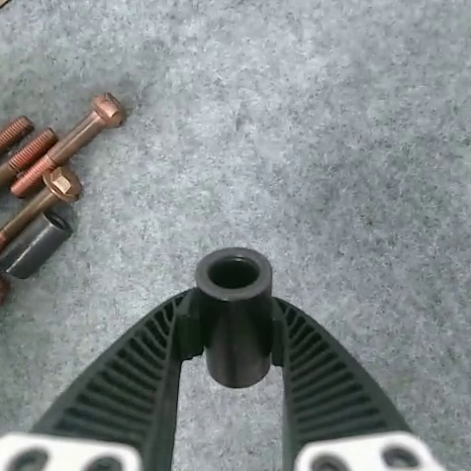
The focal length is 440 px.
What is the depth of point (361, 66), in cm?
22.0
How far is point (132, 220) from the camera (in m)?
0.23
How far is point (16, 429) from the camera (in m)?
0.23
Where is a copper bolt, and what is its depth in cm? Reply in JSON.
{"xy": [107, 114], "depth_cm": 22.7}
